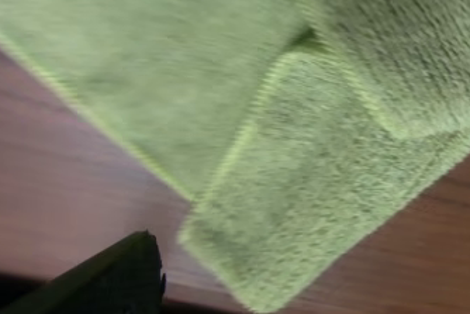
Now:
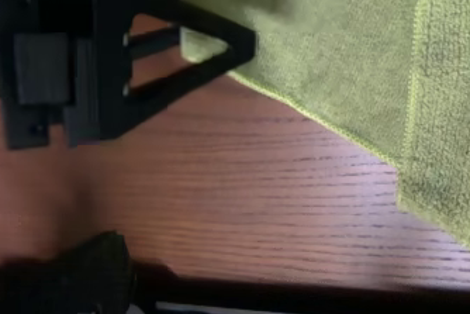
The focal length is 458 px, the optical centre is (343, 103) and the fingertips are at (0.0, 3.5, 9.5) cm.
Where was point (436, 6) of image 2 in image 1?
[303, 63]
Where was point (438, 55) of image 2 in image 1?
[283, 116]
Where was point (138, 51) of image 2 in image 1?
out of view
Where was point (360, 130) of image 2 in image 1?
[157, 153]
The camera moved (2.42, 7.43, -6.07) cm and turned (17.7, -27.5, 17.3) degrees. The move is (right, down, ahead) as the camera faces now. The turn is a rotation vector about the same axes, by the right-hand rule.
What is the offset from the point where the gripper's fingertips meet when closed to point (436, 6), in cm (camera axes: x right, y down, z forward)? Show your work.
Match in image 1: (303, 63)
Lens distortion: small
Without the rotation = (303, 63) rotated by (-17.7, 27.5, -17.3) degrees = (545, 188)
Shift in y = 188 − 6 = 182 px
Pixels from centre = 188 − 103 = 85 px
Depth = (focal length × move down − pixels from centre × move ahead) / shift = (458 × 7.43 − 85 × (-6.07)) / 182 = (3402.94 − (-515.95)) / 182 = 3918.89 / 182 = 21.5 cm
Right of the camera = (x − centre x) × depth / focal length = (436 − 343) × 21.5 / 458 = 4.4 cm
Down from the camera = (y − centre y) × depth / focal length = (6 − 103) × 21.5 / 458 = -4.6 cm
Offset = (right, down, depth) − fingertips = (4.4, -4.6, 21.5) − (0.0, 3.5, 9.5) = (4.4, -8.1, 12.0) cm
Between the fingers? no
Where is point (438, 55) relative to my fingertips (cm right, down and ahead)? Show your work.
Match in image 1: (283, 116)
Lens distortion: small
Without the rotation = (283, 116) rotated by (-17.7, 27.5, -17.3) degrees = (544, 253)
Shift in y = 253 − 55 = 198 px
Pixels from centre = 253 − 103 = 150 px
Depth = (focal length × move down − pixels from centre × move ahead) / shift = (458 × 7.43 − 150 × (-6.07)) / 198 = (3402.94 − (-910.5)) / 198 = 4313.44 / 198 = 21.8 cm
Right of the camera = (x − centre x) × depth / focal length = (438 − 343) × 21.8 / 458 = 4.5 cm
Down from the camera = (y − centre y) × depth / focal length = (55 − 103) × 21.8 / 458 = -2.3 cm
Offset = (right, down, depth) − fingertips = (4.5, -2.3, 21.8) − (0.0, 3.5, 9.5) = (4.5, -5.8, 12.3) cm
Between the fingers? no
